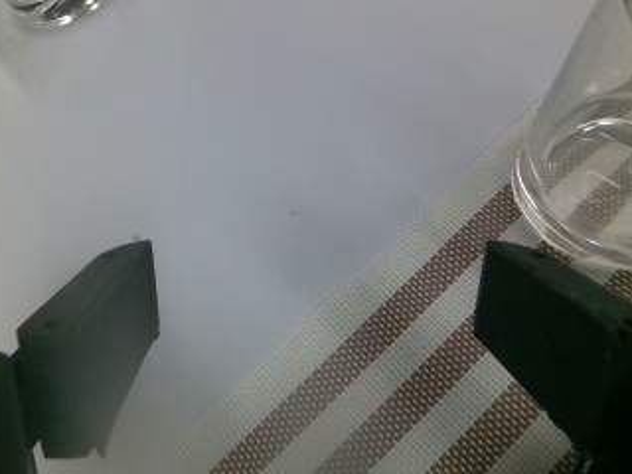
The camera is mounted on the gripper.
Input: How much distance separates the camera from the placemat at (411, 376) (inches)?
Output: Approximately 5.7 in.
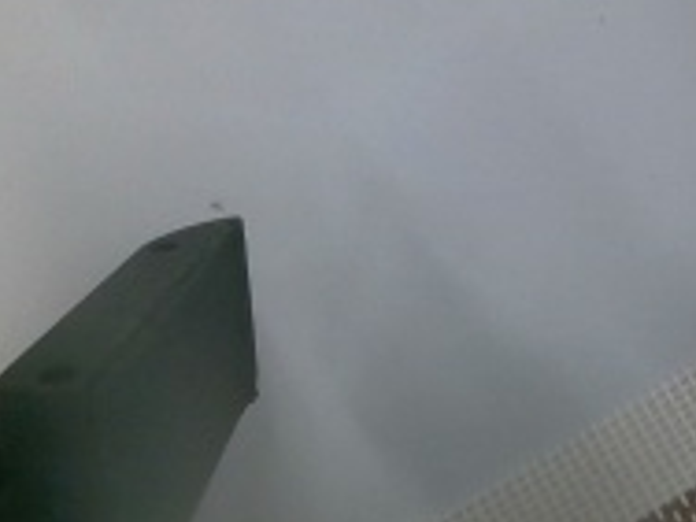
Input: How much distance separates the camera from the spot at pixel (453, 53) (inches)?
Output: Approximately 5.1 in.
